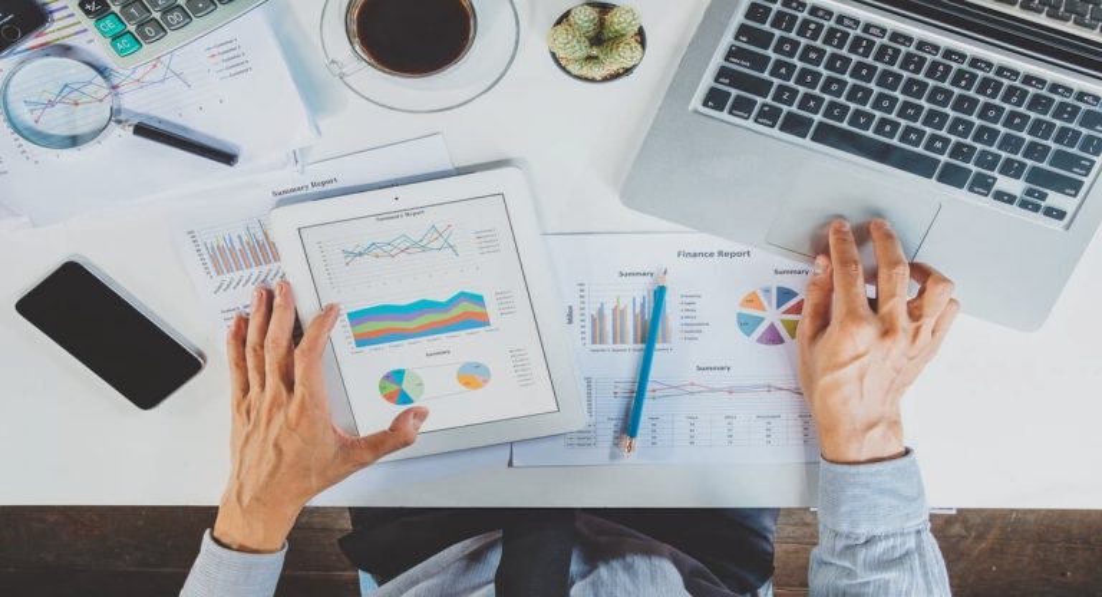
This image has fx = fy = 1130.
Q: Measured side to side, is the smartphone at x=111, y=333 larger than 0.027 m?
A: Yes.
Q: What's the range from the camera to the white tablet at x=436, y=309? I need it in meters.
A: 0.874 m.
Q: What is the longest dimension of the laptop key at x=874, y=149? I need it in meters.
A: 0.095 m.
Q: What's the actual width across the blue pencil? I need it in meters.
A: 0.007 m.
Q: Next: overall length of the smartphone at x=111, y=333. I need it in meters.
A: 0.139 m.
Q: How far is the blue pencil at x=646, y=366 to the laptop key at x=874, y=149? I need it in meters.
A: 0.234 m.
